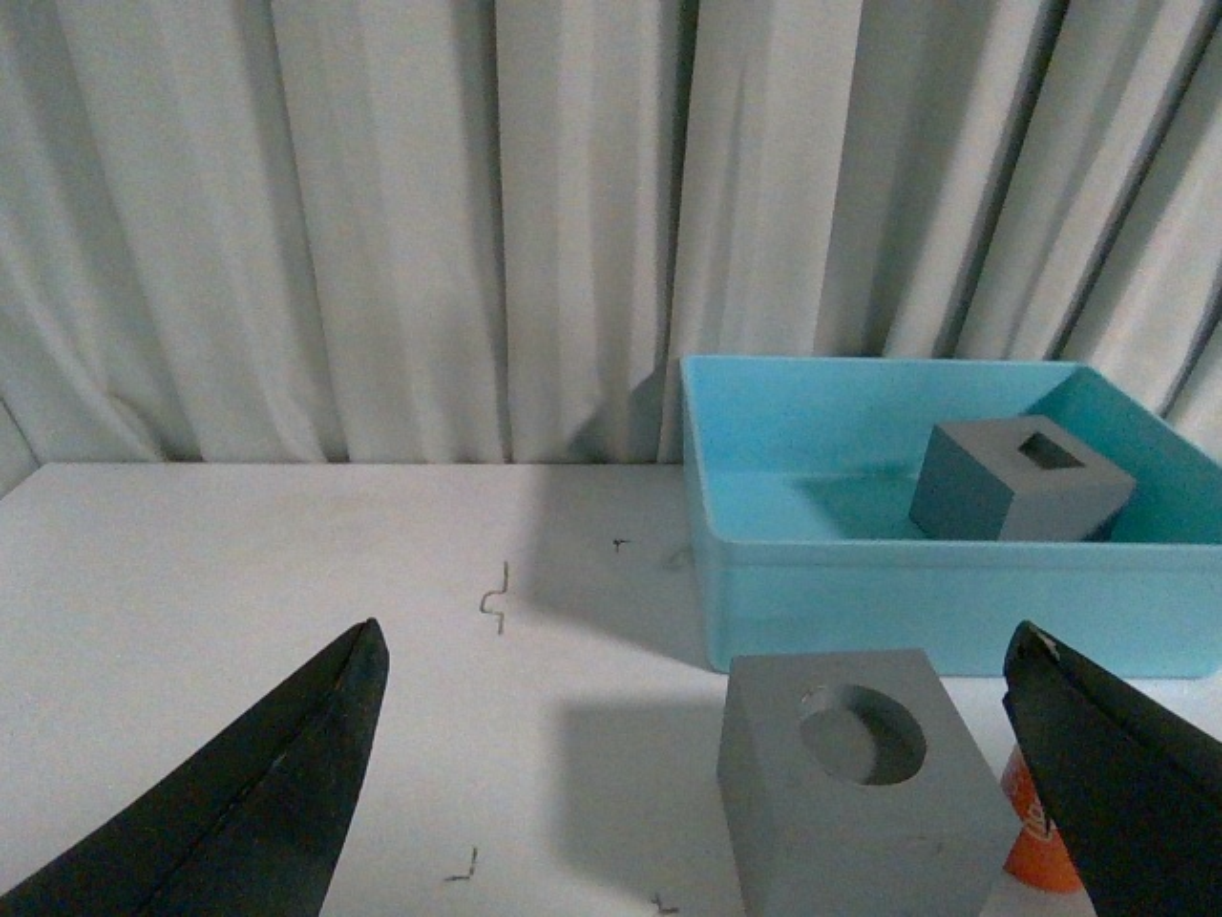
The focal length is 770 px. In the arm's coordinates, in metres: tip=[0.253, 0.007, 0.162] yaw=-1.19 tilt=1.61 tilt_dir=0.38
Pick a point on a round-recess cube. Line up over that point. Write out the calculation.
Round-recess cube: at (860, 784)
Where the gripper would land: below the picture
Error right in the picture ≈ 0.098 m
Error up in the picture ≈ 0.128 m
Picture right, in the arm's axes = (cos(yaw), sin(yaw)) = (cos(-1.19), sin(-1.19)) = (0.372, -0.928)
Picture up, in the arm's axes = (-sin(yaw), cos(yaw)) = (0.928, 0.372)
Move = error right * picture right + error up * picture up = 0.098 * (0.372, -0.928) + 0.128 * (0.928, 0.372) = (0.155, -0.043) m
Target = tip + move = (0.253, 0.007) + (0.155, -0.043) = (0.408, -0.036) m
Length of the move = sqrt(0.155^2 + (-0.043)^2) = 0.161 m
Lined up before moving (within 0.02 m)? 0.161 >= 0.02, so no
